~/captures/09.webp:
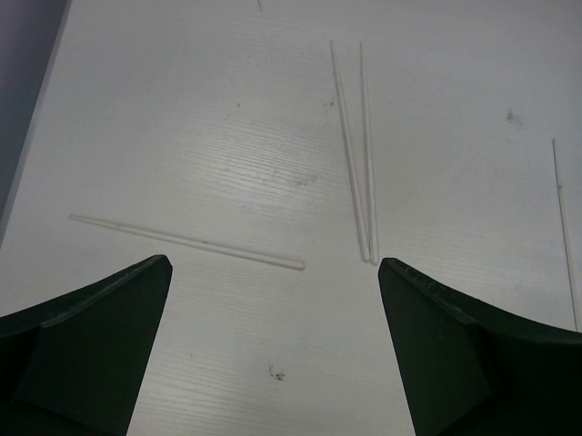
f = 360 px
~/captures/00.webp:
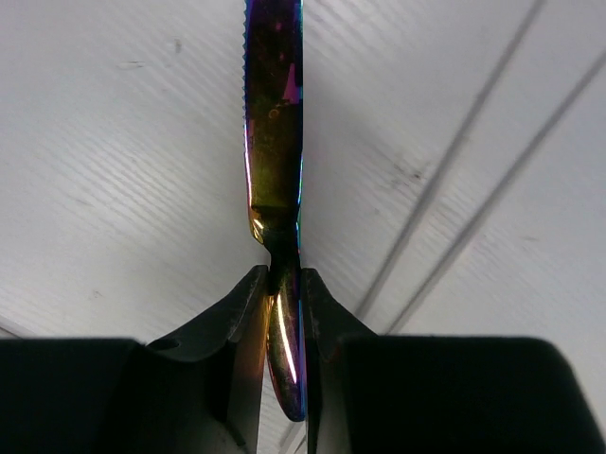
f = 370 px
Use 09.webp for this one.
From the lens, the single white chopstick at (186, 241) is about 0.34 m away.
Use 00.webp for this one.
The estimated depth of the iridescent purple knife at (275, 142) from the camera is 0.12 m.
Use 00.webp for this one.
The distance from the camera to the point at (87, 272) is 0.15 m.
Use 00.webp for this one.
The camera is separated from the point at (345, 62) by 0.12 m.
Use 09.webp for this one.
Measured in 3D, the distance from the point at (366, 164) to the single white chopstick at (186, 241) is 0.19 m.
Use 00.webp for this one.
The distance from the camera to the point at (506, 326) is 0.17 m.
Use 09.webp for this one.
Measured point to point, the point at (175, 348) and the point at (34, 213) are 0.19 m apart.
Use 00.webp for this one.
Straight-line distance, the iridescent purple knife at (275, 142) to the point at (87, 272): 0.10 m.
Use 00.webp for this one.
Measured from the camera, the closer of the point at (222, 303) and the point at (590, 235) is the point at (222, 303).
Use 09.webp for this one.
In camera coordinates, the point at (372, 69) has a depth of 0.37 m.
